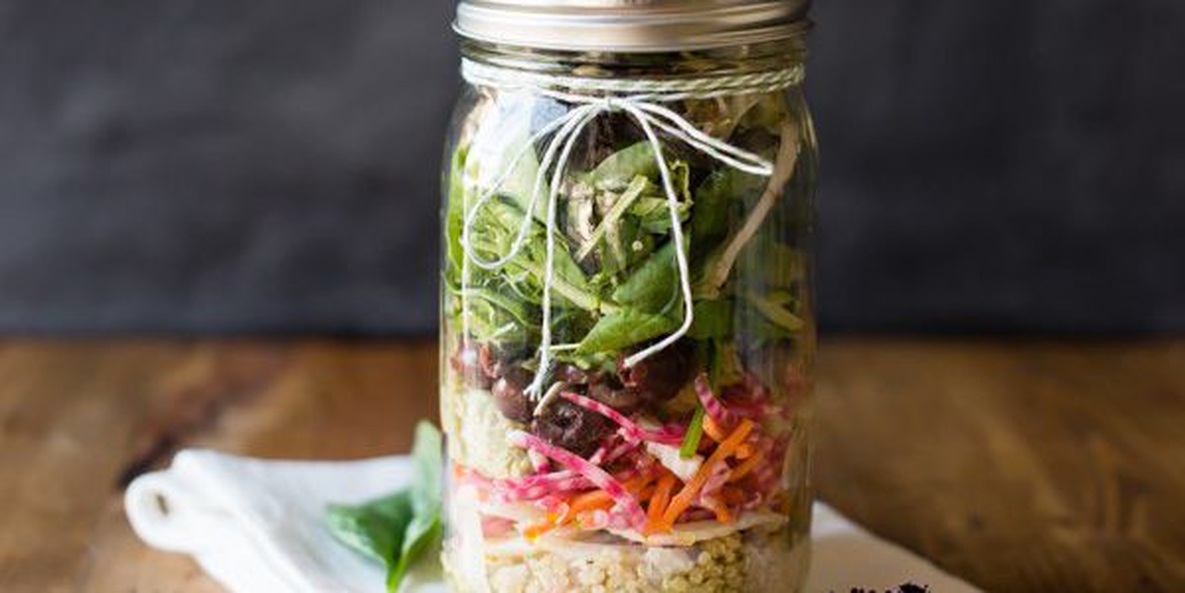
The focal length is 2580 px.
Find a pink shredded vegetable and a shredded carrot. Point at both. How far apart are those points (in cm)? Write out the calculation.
Pink shredded vegetable: pixel (589, 473), depth ~ 64.5 cm
Shredded carrot: pixel (706, 473), depth ~ 64.7 cm
Offset in the image plane ~ 2.9 cm
Depth offset = 64.7 - 64.5 = 0.2 cm
Total distance = sqrt(offset in the image plane**2 + depth offset**2) = sqrt(2.9**2 + 0.2**2) = 2.9 cm
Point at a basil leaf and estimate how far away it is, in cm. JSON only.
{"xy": [374, 526], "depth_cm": 73.8}
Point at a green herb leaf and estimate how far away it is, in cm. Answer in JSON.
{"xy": [625, 331], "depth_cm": 63.3}
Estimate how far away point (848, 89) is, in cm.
96.5
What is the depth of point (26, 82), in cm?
96.0
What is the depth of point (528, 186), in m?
0.64
